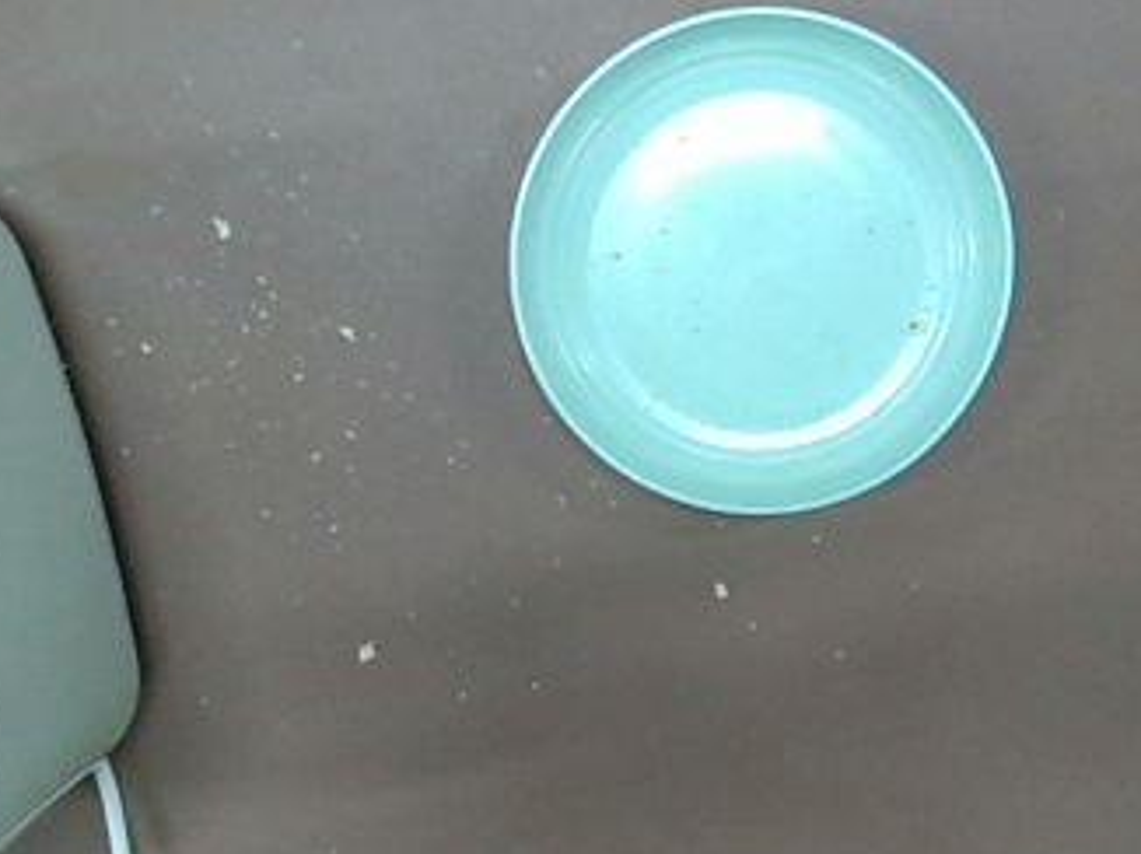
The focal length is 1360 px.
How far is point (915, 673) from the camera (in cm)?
58.4
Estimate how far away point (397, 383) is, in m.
0.563
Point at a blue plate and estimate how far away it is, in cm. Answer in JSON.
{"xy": [761, 246], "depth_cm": 55.5}
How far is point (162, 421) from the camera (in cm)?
56.2
